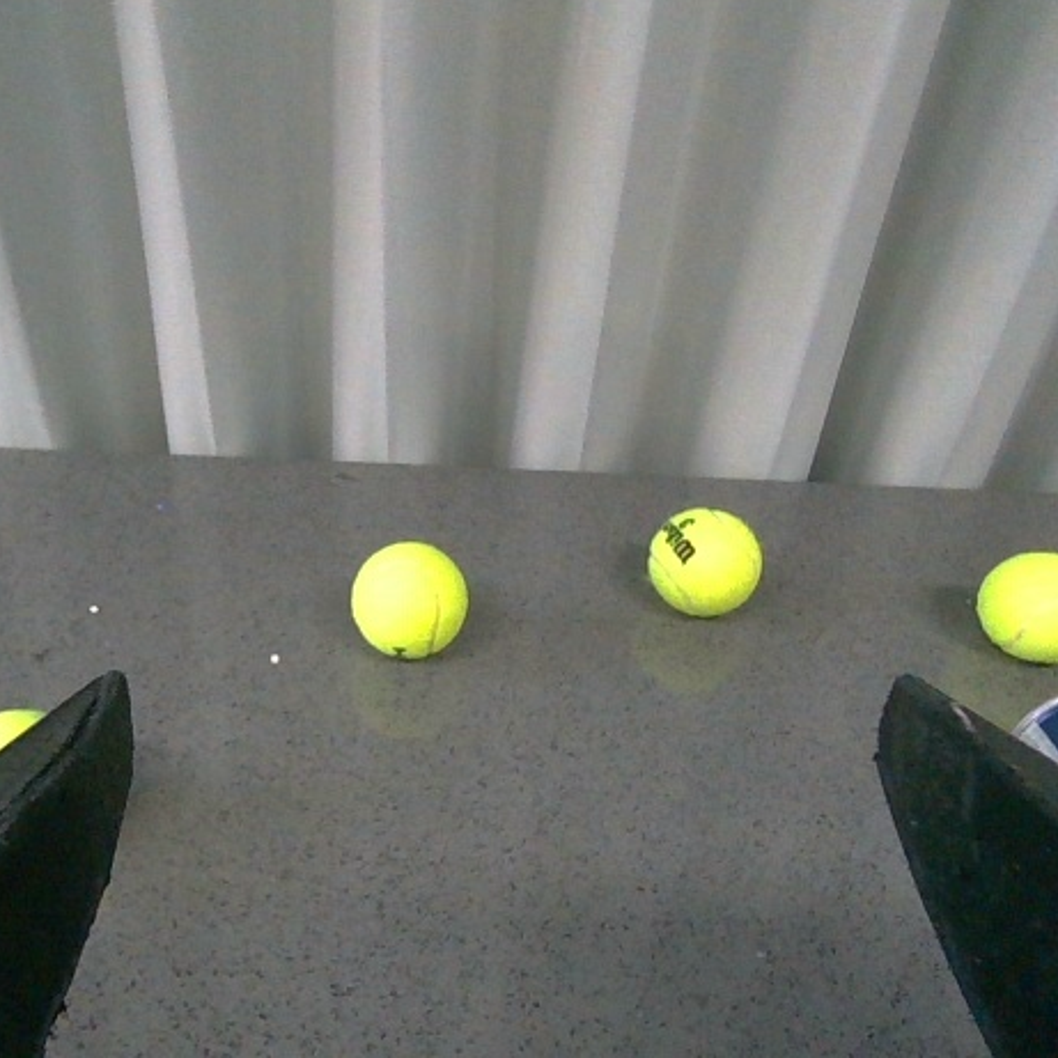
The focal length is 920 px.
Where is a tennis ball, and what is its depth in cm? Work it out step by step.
Location: (1045, 609)
Endpoints: (1044, 551), (1044, 662)
Apparent size = 662 - 551 = 111 px
Physical size ≈ 6.6 cm
Distance = focal length × physical size / apparent size = 920 × 6.6 / 111 = 54.7 cm
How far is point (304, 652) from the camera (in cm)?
53.3
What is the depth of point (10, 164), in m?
0.626
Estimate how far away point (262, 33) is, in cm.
58.3
